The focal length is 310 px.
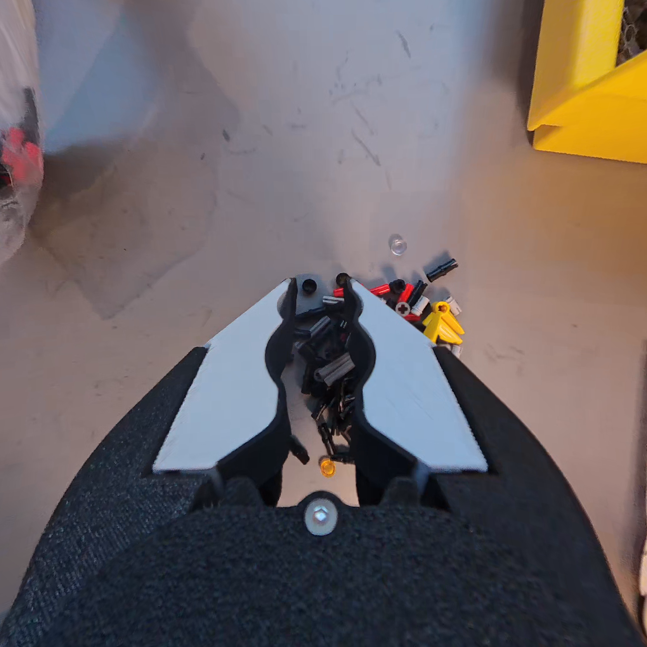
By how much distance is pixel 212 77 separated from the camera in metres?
0.16

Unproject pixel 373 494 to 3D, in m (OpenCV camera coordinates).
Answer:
(0.027, 0.089, 0.167)

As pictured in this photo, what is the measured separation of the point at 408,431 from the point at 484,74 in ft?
0.62

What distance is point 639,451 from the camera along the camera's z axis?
17.1 cm

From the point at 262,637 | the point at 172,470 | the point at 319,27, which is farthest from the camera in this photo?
the point at 319,27

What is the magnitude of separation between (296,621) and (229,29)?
8.93 inches

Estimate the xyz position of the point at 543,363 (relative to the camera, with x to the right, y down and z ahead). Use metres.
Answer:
(0.118, 0.021, 0.168)

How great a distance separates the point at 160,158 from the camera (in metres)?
0.16

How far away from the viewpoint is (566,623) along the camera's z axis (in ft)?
0.14

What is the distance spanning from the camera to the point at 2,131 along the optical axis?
0.399 feet

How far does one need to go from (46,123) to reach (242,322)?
16.3cm

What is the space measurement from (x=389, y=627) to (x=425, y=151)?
0.598ft

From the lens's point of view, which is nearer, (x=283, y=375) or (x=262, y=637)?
(x=262, y=637)

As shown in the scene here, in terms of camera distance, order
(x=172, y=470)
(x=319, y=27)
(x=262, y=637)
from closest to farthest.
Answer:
(x=262, y=637)
(x=172, y=470)
(x=319, y=27)

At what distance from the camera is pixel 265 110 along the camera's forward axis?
0.16 meters

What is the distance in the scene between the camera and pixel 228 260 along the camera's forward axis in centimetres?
16.4

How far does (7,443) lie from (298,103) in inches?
9.24

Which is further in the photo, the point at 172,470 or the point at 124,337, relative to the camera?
the point at 124,337

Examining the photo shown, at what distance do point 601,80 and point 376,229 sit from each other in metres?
0.10

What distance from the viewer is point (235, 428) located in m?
0.07

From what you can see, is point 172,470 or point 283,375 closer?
point 172,470

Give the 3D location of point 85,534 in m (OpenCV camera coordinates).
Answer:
(-0.040, 0.035, 0.054)

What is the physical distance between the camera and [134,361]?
0.17 metres
